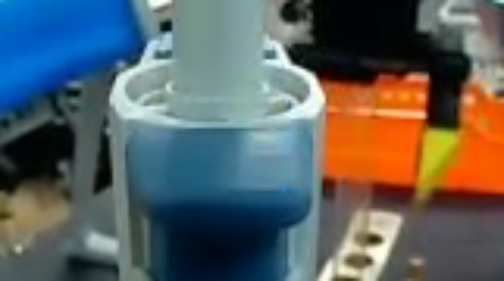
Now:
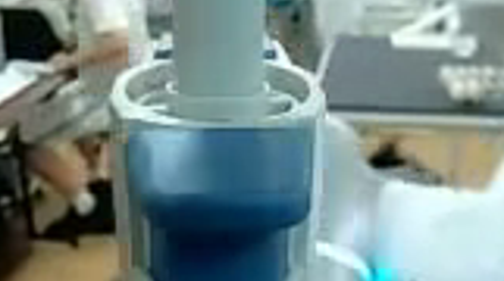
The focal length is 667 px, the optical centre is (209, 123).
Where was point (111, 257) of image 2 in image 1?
hidden
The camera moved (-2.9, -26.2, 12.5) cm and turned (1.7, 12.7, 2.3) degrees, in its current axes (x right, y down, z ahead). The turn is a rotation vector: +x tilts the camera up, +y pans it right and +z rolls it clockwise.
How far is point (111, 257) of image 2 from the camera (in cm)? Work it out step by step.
In image 1: hidden, so can't triangulate
Depth ≈ 266.8 cm
